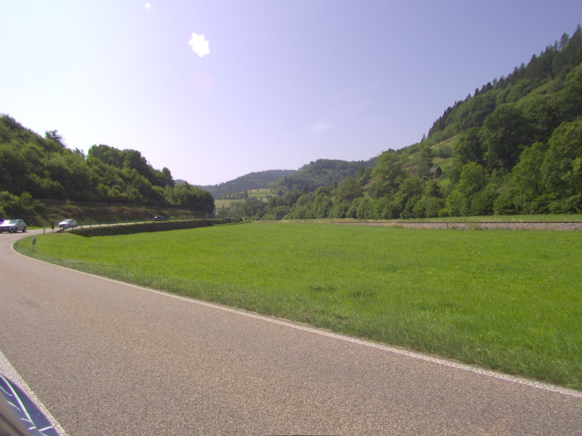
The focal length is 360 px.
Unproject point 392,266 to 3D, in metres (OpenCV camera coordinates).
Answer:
(4.25, 1.96, 14.97)

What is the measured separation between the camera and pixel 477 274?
40.2 feet

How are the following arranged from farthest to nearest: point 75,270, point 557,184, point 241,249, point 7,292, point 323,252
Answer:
point 557,184 → point 241,249 → point 323,252 → point 75,270 → point 7,292

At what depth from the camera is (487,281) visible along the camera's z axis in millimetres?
11433

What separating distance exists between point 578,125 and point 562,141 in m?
3.38

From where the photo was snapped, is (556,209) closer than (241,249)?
No

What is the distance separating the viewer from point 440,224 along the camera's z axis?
54.1 metres

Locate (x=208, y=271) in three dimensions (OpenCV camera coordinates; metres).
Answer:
(-3.38, 2.18, 15.17)

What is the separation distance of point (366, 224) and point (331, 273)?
60699 millimetres

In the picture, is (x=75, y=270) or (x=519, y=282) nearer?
(x=519, y=282)

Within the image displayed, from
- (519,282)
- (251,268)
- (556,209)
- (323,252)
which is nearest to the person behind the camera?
(519,282)

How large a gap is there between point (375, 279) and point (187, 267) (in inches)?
362

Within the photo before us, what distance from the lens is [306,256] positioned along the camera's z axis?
21.1 m

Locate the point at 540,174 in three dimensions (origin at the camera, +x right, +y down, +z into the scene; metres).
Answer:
(51.66, -8.72, 73.12)

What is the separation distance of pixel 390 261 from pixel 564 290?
7650mm

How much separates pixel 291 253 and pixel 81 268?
14.3 m

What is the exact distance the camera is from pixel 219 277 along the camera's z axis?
14085 mm

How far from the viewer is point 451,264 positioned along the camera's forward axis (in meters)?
15.1

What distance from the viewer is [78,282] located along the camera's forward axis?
377 inches

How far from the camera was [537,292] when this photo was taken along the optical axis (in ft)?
31.0

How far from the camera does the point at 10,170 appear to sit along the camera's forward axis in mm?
76351

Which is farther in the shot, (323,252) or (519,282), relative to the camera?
(323,252)

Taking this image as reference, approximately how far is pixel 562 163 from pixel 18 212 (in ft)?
323
